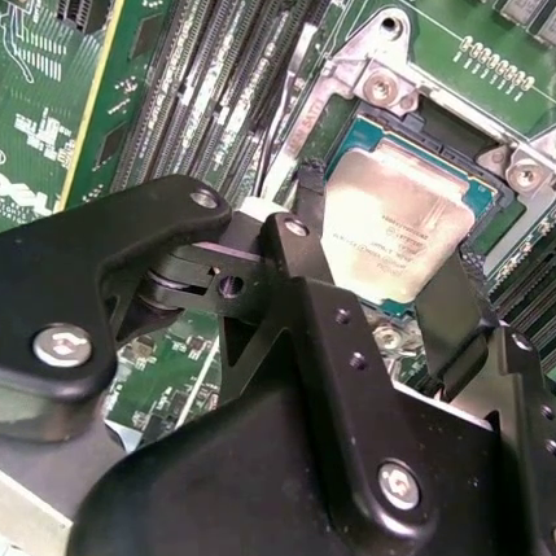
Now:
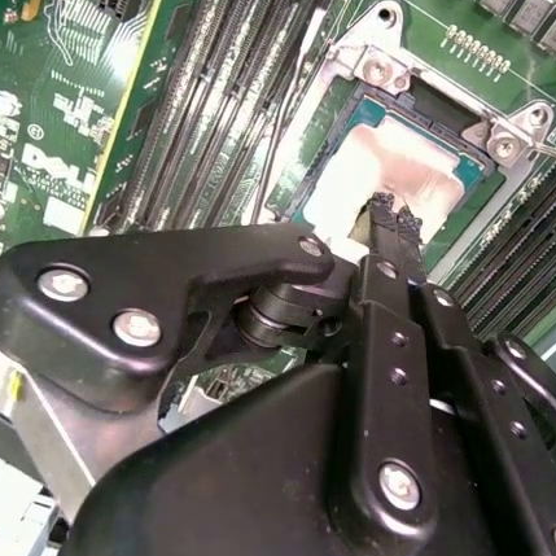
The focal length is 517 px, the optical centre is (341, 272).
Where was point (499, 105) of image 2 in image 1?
[520, 127]
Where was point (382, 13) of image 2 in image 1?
[386, 23]
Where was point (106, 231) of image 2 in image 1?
hidden
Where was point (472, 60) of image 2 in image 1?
[490, 76]
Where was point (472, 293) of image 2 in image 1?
hidden
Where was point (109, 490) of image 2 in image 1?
on the gripper
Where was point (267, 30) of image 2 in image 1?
[253, 43]
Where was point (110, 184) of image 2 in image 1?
hidden
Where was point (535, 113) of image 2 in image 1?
out of view
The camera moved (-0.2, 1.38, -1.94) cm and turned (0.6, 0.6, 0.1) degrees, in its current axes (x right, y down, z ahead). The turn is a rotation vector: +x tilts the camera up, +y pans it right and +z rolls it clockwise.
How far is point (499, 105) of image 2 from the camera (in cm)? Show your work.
In image 1: (520, 127)
Lens distortion: small
Corrected for the turn = (520, 127) rotated by (-0.6, -0.6, -0.1) degrees = (513, 133)
Disparity in y = 133 - 105 = 28 px
Pixels from centre = 133 - 272 = -139 px
Depth = (focal length * move down - pixels from centre * move ahead) / disparity = (517 * 1.38 - (-139) * (-1.94)) / 28 = (713.46 - 269.66) / 28 = 443.8 / 28 = 15.8 cm
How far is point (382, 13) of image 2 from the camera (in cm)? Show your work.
In image 1: (386, 23)
Lens distortion: small
Corrected for the turn = (386, 23) rotated by (-0.6, -0.6, -0.1) degrees = (380, 30)
Disparity in y = 30 - 13 = 17 px
Pixels from centre = 30 - 272 = -242 px
Depth = (focal length * move down - pixels from centre * move ahead) / disparity = (517 * 1.38 - (-242) * (-1.94)) / 17 = (713.46 - 469.48) / 17 = 243.98 / 17 = 14.4 cm
